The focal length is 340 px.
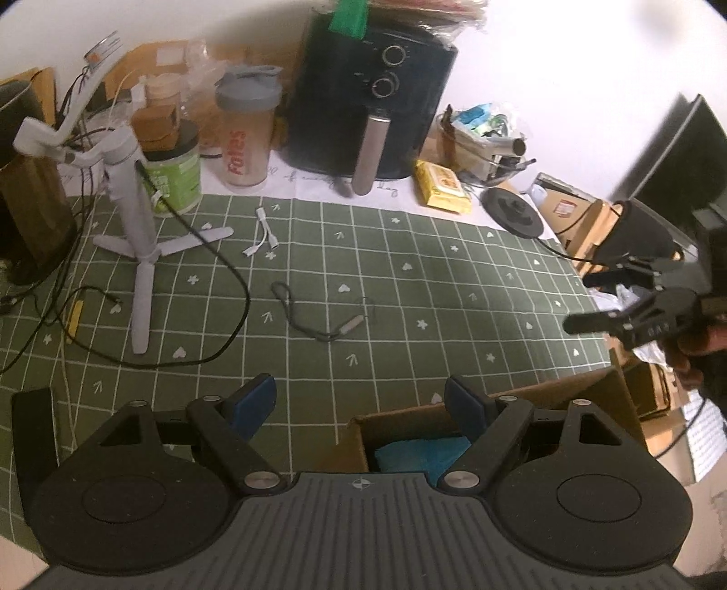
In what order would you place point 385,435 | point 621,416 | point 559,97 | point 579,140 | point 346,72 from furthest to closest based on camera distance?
point 579,140 > point 559,97 > point 346,72 > point 621,416 > point 385,435

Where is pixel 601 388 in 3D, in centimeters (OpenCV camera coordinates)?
(23.4, 8.4, 25.9)

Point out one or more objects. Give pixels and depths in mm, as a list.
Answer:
- desk (409, 282): 466 mm
- blue soft packet (418, 454): 201 mm
- cardboard box (560, 391): 238 mm

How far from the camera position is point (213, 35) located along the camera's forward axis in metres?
0.559

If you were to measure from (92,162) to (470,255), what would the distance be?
1.764 ft

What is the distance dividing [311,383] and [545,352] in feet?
1.149

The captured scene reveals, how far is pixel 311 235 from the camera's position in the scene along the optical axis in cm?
47.0

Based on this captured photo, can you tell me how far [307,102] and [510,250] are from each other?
438mm

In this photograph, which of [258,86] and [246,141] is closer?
[258,86]

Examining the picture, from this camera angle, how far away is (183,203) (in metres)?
0.420

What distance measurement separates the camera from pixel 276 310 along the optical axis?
15.25 inches

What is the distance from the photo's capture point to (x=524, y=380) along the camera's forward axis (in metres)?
0.418

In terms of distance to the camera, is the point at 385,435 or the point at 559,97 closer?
the point at 385,435

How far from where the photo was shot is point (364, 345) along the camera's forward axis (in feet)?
1.280

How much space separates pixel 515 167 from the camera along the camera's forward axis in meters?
0.603

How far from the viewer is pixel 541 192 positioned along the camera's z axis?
88.7 cm

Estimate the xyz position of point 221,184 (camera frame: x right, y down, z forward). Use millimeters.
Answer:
(-225, -189, 489)

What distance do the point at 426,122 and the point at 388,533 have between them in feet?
1.918
